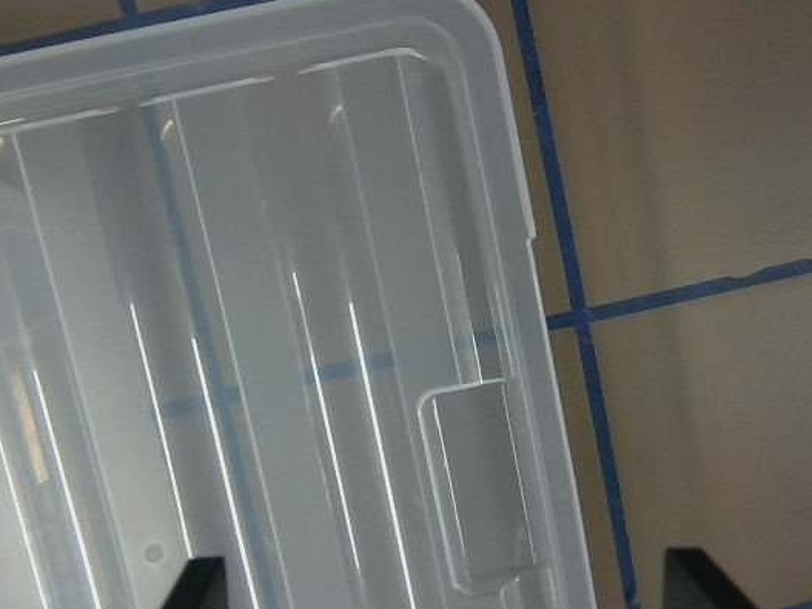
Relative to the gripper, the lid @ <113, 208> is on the left.
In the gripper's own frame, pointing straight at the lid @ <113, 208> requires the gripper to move up.
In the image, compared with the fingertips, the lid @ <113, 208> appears higher.
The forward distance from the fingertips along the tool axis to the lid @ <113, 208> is 9.9 inches.
